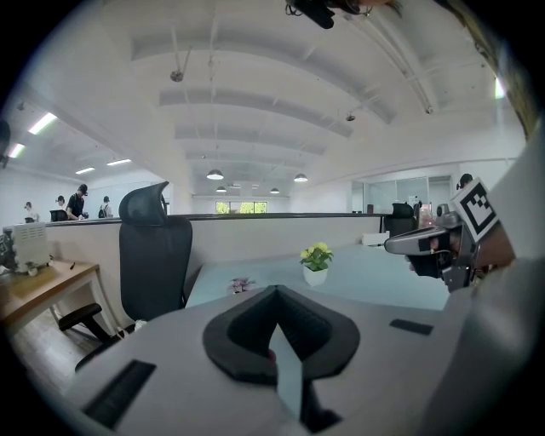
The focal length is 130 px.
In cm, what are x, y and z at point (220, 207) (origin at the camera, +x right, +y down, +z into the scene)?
(-238.8, -57.5, 537.2)

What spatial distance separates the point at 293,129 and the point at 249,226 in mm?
3951

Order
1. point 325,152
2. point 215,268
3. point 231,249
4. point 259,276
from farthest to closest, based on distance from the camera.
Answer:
point 325,152 > point 231,249 > point 215,268 > point 259,276

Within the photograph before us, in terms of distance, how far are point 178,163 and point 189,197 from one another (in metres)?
1.721

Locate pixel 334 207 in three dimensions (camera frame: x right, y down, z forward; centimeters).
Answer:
(226.7, -50.5, 468.5)

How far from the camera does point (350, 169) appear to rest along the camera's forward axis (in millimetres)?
3824

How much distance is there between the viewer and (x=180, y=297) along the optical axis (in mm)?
327

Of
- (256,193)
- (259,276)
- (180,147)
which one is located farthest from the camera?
(256,193)

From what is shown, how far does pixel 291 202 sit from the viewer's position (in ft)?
19.057

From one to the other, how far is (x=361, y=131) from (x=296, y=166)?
280.2cm

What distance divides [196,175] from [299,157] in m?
4.315

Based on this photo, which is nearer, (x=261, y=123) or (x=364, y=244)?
(x=364, y=244)

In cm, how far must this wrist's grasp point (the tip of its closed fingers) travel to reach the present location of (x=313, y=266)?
34.5

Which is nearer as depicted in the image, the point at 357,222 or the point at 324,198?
the point at 357,222

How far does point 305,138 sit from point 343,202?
2.622m

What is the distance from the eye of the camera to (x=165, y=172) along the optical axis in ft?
10.066

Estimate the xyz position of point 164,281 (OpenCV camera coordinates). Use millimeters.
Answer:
(-384, 212, 339)

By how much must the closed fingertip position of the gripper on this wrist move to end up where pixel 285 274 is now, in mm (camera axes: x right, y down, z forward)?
(36, 181, 418)

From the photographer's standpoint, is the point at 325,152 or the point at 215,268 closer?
the point at 215,268

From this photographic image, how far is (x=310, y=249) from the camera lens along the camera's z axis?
45.6 centimetres

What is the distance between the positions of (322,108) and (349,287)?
151.97 inches

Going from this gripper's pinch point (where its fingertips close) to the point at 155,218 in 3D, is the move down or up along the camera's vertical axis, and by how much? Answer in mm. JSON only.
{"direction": "up", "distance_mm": 61}

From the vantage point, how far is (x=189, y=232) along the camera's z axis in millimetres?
372

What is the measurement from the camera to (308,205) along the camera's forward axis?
212.09 inches

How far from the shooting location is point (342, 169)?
4064 mm

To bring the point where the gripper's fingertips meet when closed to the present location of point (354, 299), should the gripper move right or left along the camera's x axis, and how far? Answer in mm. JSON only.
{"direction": "right", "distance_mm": 243}

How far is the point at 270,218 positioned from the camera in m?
0.731
